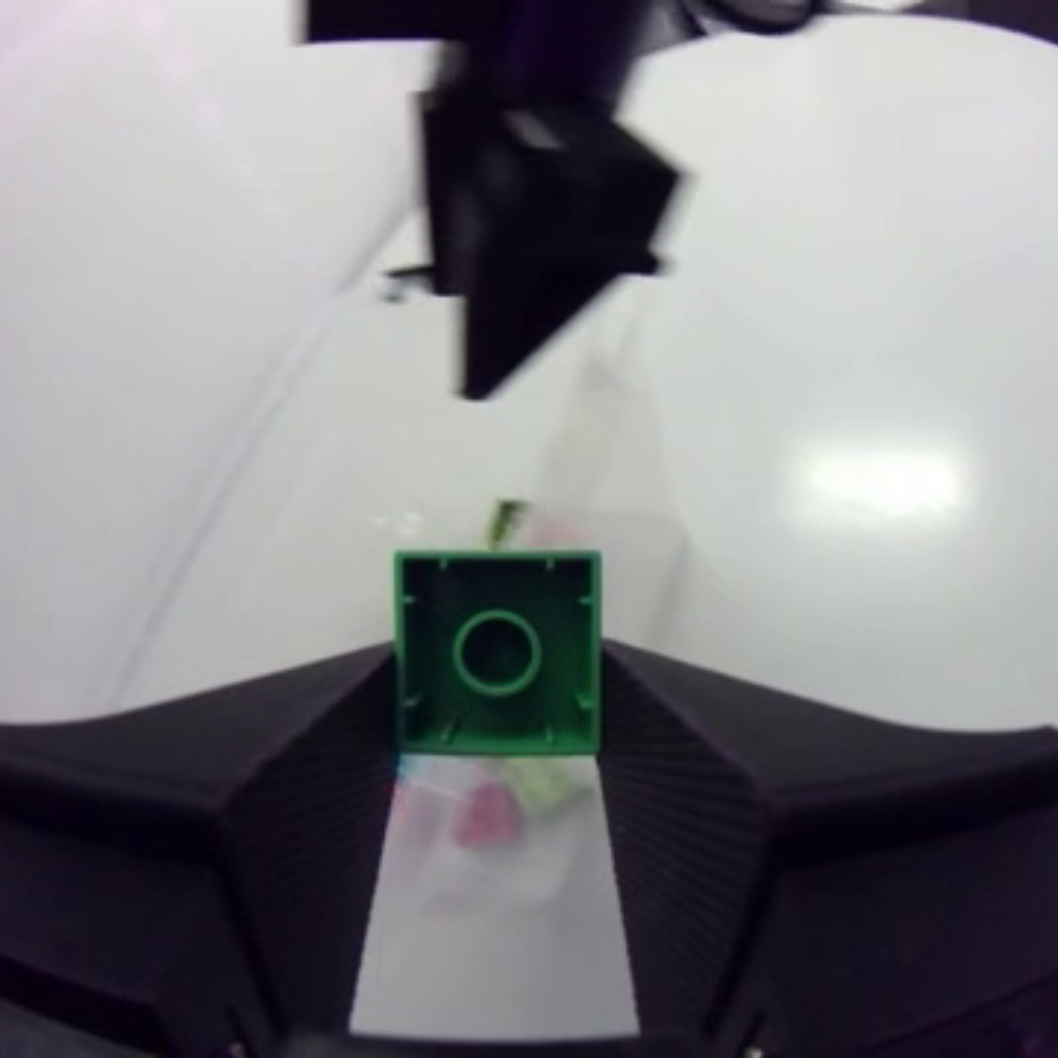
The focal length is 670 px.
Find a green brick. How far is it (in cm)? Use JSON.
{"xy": [501, 606], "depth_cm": 10.9}
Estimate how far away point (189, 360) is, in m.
0.615
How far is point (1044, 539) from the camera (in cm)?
25.6
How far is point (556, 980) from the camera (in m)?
0.256
